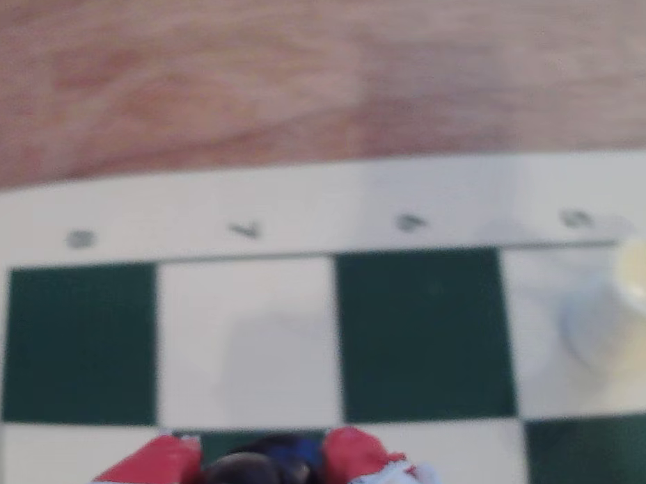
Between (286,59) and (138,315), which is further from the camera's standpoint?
(286,59)

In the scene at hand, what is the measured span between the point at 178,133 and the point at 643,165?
0.111 m

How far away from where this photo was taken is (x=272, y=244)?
0.188 meters

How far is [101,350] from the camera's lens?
0.182m

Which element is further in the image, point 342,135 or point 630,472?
point 342,135

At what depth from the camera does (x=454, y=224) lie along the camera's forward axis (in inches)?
7.37

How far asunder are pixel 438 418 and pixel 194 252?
6.5cm

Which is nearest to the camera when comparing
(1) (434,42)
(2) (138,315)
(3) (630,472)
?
(3) (630,472)

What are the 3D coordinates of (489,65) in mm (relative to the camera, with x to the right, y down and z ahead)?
(41, -44, 203)

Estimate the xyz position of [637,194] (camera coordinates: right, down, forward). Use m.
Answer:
(0.074, -0.012, 0.187)

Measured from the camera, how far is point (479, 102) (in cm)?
19.9

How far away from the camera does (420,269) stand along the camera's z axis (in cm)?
18.4

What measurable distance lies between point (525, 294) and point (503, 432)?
3.0cm

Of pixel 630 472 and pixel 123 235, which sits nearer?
pixel 630 472

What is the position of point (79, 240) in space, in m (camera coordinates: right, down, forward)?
(-0.056, -0.001, 0.192)

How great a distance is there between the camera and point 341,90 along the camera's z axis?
20.3 cm

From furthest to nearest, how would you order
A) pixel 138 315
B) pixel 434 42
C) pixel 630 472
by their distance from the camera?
pixel 434 42, pixel 138 315, pixel 630 472

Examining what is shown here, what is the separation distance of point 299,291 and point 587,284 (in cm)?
6.3

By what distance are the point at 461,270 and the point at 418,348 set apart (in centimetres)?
2.0

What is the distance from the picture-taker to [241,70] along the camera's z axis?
0.207 meters

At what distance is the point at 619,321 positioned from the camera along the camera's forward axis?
0.496 ft

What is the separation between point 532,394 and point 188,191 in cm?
8.9

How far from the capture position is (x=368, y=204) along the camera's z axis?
7.49 inches
